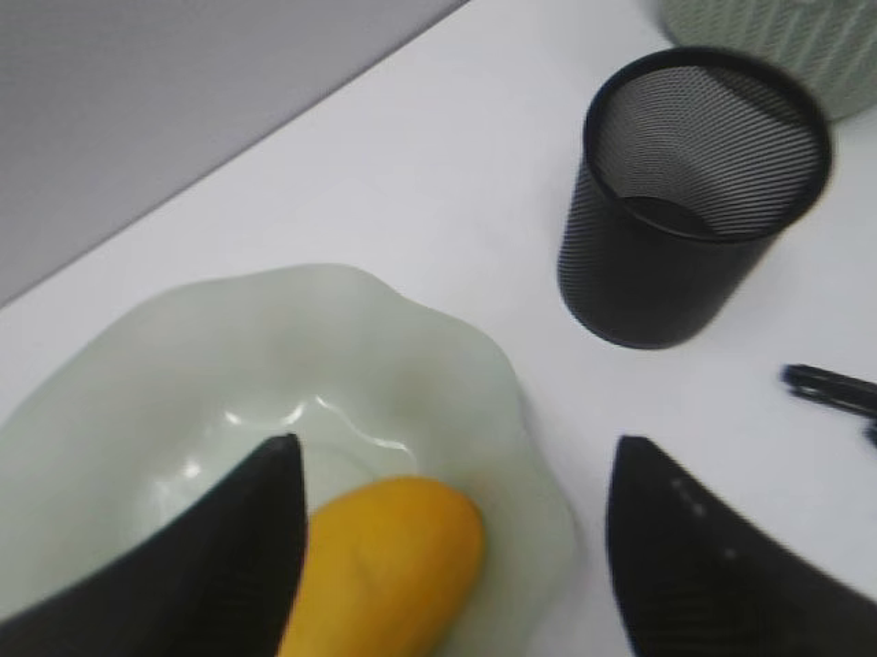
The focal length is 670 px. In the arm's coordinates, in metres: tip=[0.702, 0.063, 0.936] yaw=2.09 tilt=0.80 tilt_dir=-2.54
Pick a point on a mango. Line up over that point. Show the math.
Mango: pixel (391, 561)
Going straight down, the gripper lands at: (474, 547)
Gap right in the picture ≈ -0.028 m
Gap up in the picture ≈ -0.006 m
Picture right, in the arm's axes = (cos(yaw), sin(yaw)) = (cos(2.09), sin(2.09)) = (-0.496, 0.868)
Picture up, in the arm's axes = (-sin(yaw), cos(yaw)) = (-0.868, -0.496)
Move = gap right × picture right + gap up × picture up = -0.028 × (-0.496, 0.868) + (-0.006) × (-0.868, -0.496) = (0.019, -0.021) m
Goal = tip + move = (0.702, 0.063) + (0.019, -0.021) = (0.721, 0.042) m
Length of the move = √(0.019² + (-0.021)²) = 0.028 m
Lined up to begin with (within 0.02 m)? 0.028 ≥ 0.02, so no
